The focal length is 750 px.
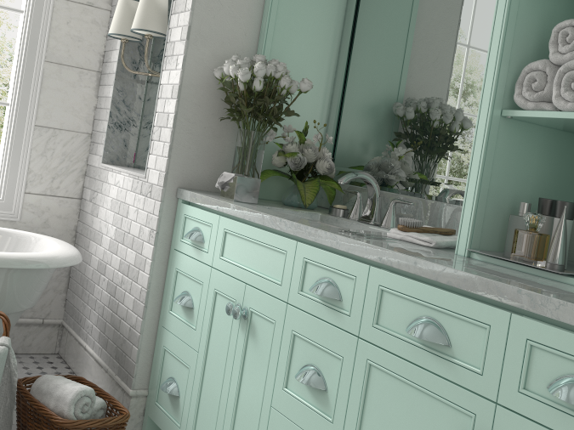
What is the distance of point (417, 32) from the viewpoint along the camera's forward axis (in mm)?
3209

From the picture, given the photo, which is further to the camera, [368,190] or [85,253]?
[85,253]

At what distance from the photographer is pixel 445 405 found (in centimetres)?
189

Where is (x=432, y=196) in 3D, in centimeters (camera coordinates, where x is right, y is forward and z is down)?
(58, 302, -7)

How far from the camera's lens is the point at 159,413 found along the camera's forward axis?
3342 mm

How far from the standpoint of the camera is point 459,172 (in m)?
2.92

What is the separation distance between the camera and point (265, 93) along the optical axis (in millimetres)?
3223

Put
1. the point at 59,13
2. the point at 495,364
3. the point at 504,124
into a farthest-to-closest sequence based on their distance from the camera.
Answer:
the point at 59,13
the point at 504,124
the point at 495,364

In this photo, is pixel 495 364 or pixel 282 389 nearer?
pixel 495 364

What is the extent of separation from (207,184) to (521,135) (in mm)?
1618

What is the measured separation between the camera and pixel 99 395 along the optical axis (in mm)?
3229

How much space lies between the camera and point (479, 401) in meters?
1.79

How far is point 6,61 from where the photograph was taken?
349 inches

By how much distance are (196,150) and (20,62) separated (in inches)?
54.4

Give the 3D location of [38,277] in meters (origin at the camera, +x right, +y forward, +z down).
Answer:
(-1.12, 3.43, 0.28)

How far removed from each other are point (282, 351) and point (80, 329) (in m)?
1.99

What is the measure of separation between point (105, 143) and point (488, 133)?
2.52 metres

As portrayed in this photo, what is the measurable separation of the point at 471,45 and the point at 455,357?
4.90 ft

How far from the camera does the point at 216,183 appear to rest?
317 cm

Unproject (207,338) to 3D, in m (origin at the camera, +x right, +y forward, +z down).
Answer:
(-0.31, 3.02, 0.49)

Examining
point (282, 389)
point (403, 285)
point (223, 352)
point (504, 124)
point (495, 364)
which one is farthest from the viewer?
point (223, 352)

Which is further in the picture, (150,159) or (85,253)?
(85,253)

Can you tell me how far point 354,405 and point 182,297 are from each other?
4.00 feet
